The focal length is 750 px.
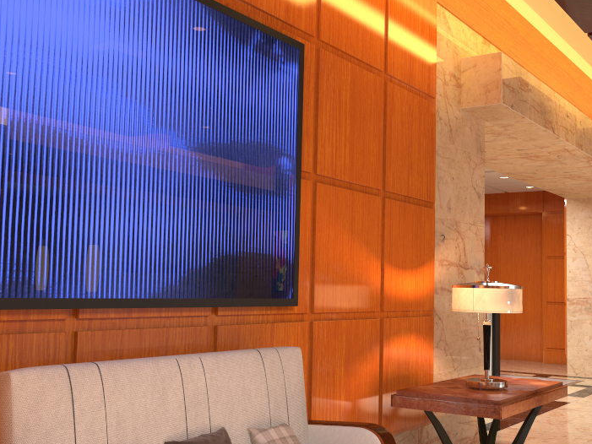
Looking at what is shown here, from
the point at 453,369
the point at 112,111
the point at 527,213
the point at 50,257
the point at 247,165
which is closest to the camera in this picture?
the point at 50,257

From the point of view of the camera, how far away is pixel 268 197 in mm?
3884

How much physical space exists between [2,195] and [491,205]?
12.0 metres

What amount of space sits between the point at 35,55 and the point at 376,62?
2626 mm

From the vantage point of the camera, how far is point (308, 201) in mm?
4256

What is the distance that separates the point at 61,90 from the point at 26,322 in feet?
2.88

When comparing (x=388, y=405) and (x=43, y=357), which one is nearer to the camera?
(x=43, y=357)

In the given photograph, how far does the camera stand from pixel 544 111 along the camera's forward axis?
6765mm

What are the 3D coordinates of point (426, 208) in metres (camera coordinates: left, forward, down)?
(-0.96, 5.46, -0.10)

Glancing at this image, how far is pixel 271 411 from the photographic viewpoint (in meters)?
3.42

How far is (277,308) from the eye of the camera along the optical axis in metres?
4.00

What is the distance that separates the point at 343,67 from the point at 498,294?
5.61ft

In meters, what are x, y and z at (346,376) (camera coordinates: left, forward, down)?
(-0.31, 4.51, 0.94)

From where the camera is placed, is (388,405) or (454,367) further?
(454,367)

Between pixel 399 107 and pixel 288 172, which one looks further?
pixel 399 107

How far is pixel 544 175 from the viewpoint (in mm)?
9437

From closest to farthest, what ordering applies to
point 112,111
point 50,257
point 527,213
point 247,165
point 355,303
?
point 50,257, point 112,111, point 247,165, point 355,303, point 527,213

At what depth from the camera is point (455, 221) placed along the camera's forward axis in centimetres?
597

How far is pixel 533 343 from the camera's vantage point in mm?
13370

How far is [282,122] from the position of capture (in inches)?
157

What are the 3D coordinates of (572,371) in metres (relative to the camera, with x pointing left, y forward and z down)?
(-4.26, 11.29, 2.31)

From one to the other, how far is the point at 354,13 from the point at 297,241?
162 centimetres

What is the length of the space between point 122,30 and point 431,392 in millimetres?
2783
